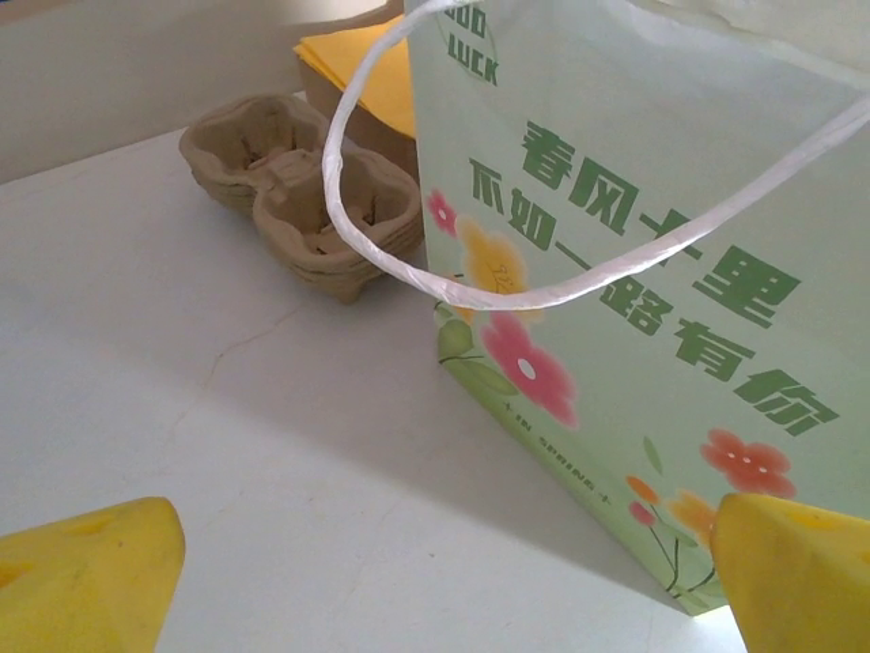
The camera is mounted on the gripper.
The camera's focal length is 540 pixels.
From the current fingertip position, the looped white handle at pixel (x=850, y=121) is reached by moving 7 centimeters right, 6 centimeters up and 3 centimeters forward.
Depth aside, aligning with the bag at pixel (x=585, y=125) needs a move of 4 centimeters right and 6 centimeters up.
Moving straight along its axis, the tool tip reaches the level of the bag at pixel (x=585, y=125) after 8 centimeters.
